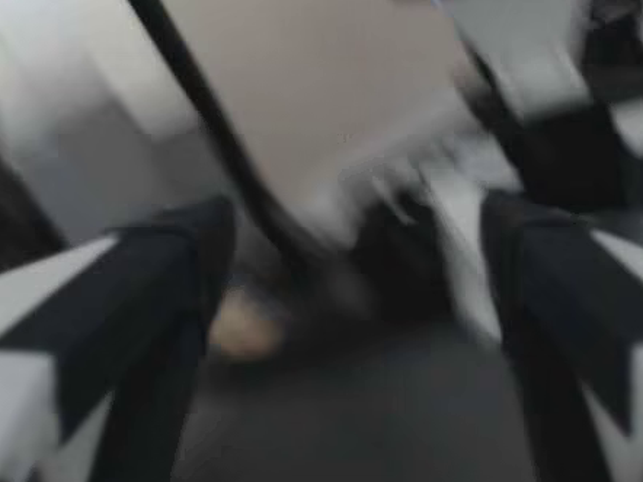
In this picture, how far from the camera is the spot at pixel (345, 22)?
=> ~833mm
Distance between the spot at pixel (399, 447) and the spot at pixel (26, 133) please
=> ~813mm
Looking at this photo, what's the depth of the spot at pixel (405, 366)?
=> ~617mm
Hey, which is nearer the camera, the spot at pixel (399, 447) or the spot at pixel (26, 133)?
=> the spot at pixel (399, 447)
